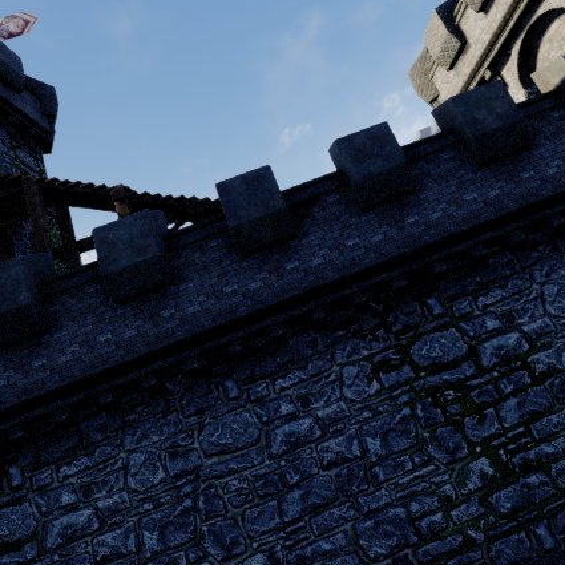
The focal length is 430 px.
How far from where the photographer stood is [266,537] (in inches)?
355

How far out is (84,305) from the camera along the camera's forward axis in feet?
33.7

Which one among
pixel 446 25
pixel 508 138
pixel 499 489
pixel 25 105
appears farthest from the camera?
pixel 25 105

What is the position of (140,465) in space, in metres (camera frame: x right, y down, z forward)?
(-3.01, 3.93, 9.73)

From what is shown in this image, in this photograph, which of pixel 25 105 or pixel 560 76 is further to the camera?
pixel 25 105

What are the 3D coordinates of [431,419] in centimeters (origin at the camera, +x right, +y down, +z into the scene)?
(325, 293, 908)

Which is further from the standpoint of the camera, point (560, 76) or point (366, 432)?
point (560, 76)

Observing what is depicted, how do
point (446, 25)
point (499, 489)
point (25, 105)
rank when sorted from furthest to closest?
point (25, 105)
point (446, 25)
point (499, 489)

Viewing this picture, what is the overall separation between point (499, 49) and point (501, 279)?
29.3 feet

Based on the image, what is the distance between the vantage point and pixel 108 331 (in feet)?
32.9

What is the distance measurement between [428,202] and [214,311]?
5.57 metres

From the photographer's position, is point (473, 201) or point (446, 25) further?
point (446, 25)

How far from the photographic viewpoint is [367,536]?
8.75 meters

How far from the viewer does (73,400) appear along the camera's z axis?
9834 mm

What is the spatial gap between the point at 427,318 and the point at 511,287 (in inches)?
82.6

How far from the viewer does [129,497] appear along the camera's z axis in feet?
31.5

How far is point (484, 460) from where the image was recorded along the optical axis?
8.74 m

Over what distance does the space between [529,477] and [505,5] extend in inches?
528

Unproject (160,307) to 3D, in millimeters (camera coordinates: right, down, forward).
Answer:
(-2724, 543, 9998)

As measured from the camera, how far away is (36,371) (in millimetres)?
10033

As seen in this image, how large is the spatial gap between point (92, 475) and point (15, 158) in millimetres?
13733

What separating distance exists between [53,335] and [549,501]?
1118cm

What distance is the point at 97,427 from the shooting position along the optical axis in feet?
33.0
